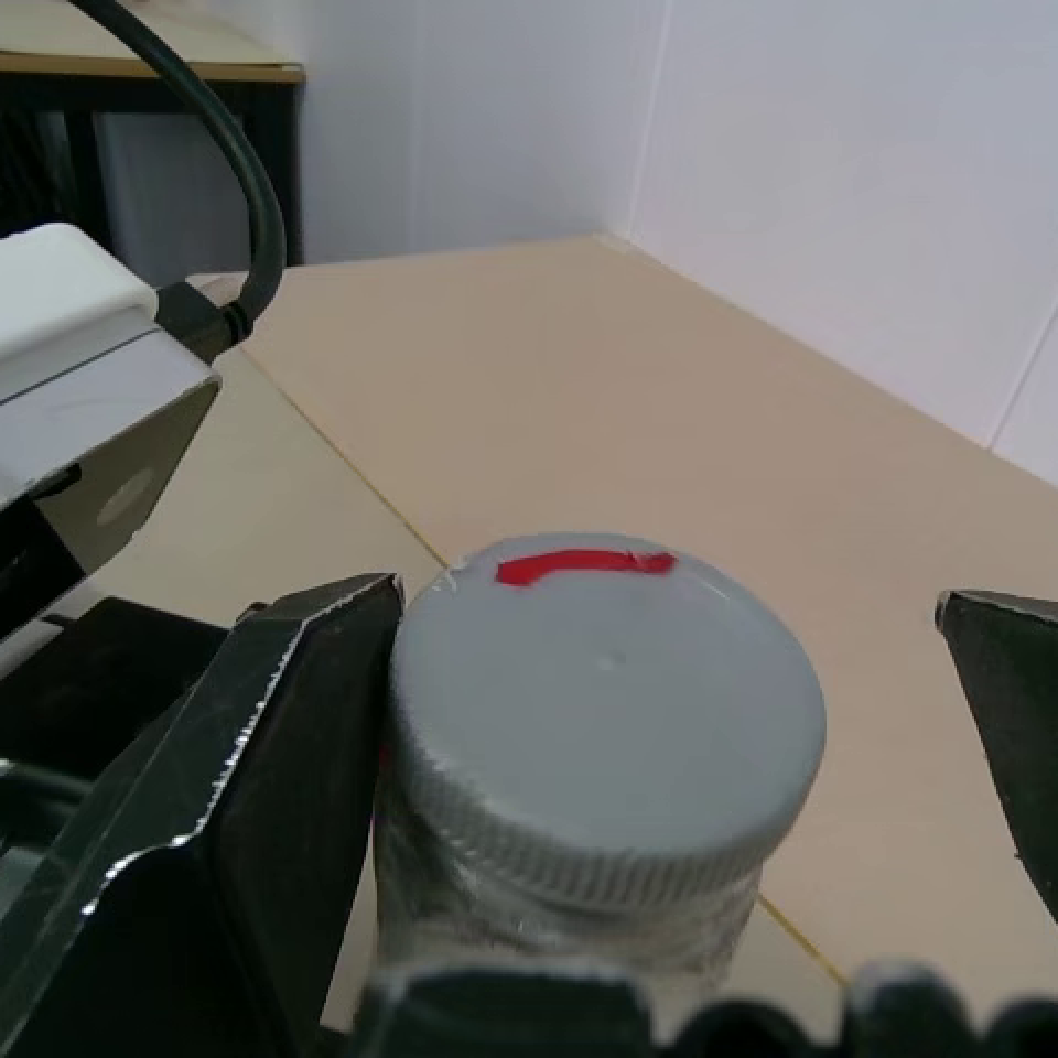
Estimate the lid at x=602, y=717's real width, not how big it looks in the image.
41 mm.
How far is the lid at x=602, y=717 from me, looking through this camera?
81 mm.
